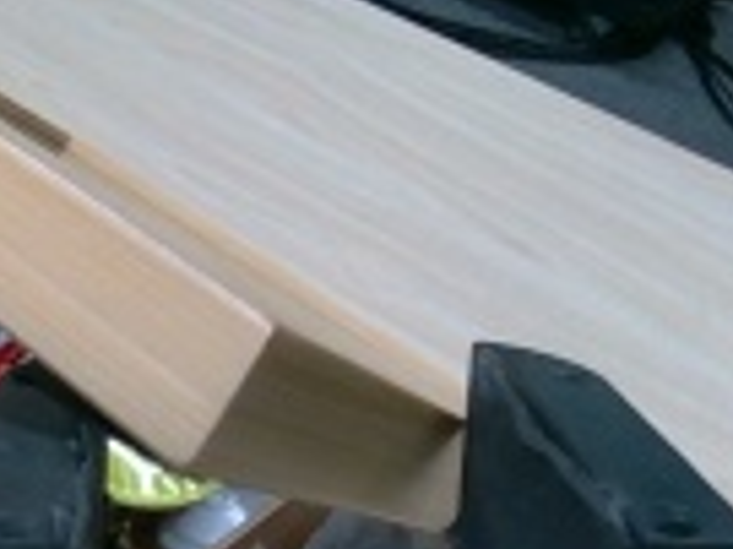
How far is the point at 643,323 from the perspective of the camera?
467 millimetres

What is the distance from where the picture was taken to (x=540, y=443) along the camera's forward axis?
87mm

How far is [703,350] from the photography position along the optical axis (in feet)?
1.50

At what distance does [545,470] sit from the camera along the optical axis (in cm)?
8.4

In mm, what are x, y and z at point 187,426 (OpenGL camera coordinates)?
(-12, -10, -75)

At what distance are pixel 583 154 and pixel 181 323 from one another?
0.49m

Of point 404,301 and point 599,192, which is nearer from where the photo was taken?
point 404,301

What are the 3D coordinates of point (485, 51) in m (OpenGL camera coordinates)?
(0.172, 0.332, -1.857)

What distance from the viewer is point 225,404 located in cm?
7.5

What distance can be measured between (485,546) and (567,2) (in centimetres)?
184.5

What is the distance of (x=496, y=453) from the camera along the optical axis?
0.09 m

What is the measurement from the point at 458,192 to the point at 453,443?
1.355 feet

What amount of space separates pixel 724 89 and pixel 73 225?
189.9 centimetres

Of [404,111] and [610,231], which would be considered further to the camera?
[404,111]

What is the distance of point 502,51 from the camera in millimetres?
1864

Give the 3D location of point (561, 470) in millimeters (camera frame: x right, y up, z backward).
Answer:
(13, -13, -82)

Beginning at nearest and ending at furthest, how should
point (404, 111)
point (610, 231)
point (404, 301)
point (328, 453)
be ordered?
point (328, 453), point (404, 301), point (610, 231), point (404, 111)

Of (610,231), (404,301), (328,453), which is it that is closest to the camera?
(328,453)

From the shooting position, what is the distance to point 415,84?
585mm

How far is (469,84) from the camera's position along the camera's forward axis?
590 mm

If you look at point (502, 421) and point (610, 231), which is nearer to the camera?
point (502, 421)
